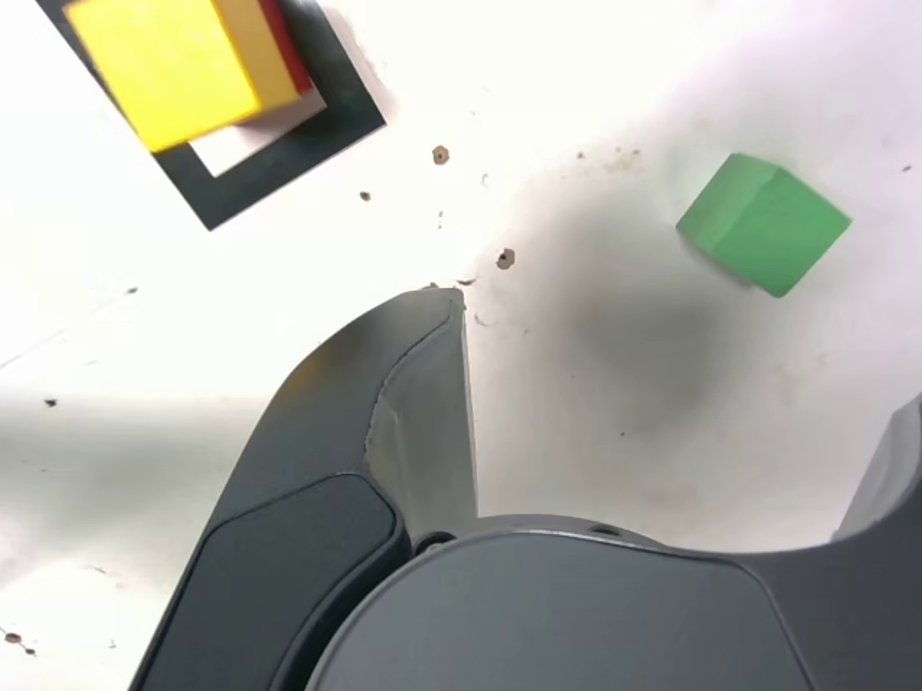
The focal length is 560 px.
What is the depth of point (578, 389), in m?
0.295
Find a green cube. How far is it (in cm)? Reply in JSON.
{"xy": [757, 219], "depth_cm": 21.4}
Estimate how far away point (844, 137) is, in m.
0.238
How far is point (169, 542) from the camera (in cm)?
34.8
